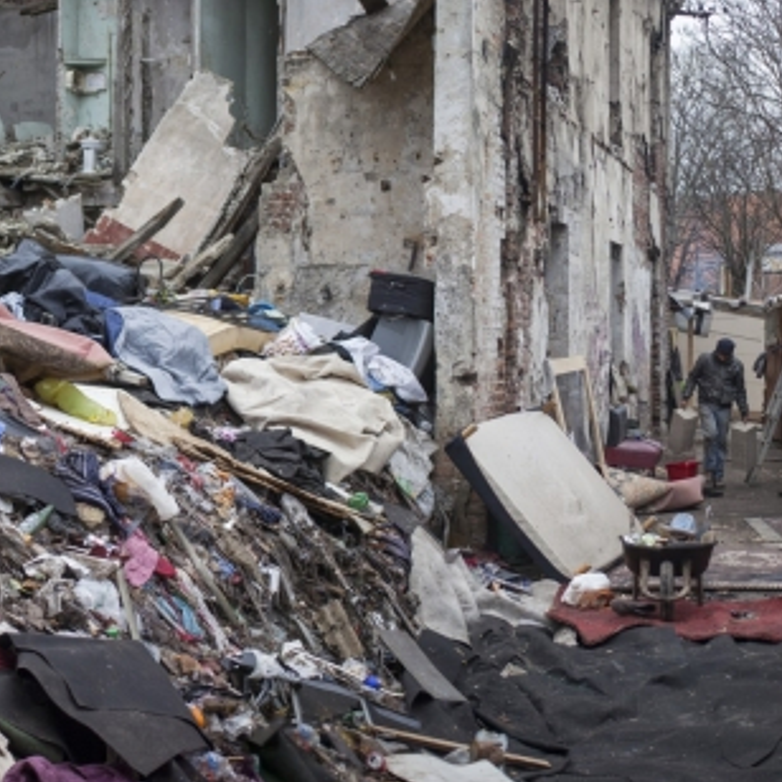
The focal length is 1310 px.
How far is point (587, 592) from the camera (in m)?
8.484
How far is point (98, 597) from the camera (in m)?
4.982
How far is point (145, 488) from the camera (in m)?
6.004
